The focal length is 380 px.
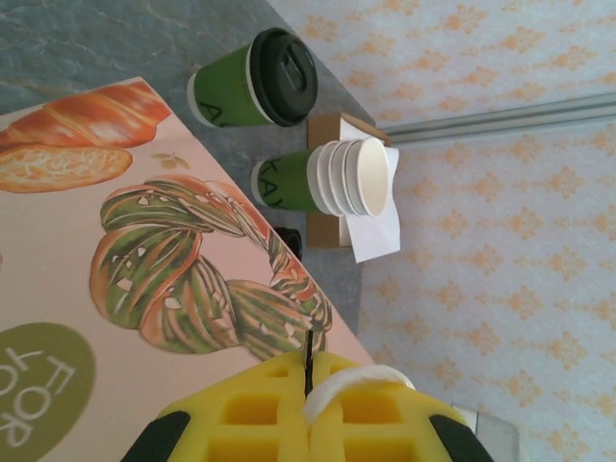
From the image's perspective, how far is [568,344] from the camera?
2.014 ft

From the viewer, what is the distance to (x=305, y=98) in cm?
36.4

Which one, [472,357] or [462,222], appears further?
[462,222]

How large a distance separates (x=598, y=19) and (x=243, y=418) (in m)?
0.642

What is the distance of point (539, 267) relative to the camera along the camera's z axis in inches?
25.84

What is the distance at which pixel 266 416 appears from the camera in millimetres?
73

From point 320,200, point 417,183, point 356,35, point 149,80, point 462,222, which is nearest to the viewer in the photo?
point 149,80

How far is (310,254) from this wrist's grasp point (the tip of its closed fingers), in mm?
508

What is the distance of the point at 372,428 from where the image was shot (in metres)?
0.060

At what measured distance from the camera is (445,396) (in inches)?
27.40

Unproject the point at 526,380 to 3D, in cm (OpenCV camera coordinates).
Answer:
(37.7, 25.2, 63.5)

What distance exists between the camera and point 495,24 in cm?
50.9

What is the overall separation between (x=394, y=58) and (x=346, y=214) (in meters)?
0.324

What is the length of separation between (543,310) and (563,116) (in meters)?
0.340

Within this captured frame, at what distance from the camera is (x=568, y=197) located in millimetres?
653

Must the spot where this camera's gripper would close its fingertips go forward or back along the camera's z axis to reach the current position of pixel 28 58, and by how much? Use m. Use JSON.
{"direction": "forward", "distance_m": 0.183}

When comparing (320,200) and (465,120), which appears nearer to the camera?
(320,200)

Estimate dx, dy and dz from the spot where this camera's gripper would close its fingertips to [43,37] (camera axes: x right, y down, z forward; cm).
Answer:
(-19.8, -18.3, 19.2)

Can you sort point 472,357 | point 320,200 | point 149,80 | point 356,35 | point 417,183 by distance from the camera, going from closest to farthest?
point 149,80 < point 320,200 < point 356,35 < point 472,357 < point 417,183

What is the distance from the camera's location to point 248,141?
0.478 m

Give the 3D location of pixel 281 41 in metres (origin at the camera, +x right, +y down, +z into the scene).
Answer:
(-0.019, -0.168, 0.333)

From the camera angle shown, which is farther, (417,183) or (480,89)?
(417,183)

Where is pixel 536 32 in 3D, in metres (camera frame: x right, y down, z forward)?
(0.318, -0.273, 0.512)

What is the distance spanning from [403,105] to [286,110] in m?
0.469

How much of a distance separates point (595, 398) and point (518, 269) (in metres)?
0.222

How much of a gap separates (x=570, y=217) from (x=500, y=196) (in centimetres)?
11.6

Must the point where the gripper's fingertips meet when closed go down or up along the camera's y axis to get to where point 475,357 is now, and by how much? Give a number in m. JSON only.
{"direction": "down", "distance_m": 0.193}
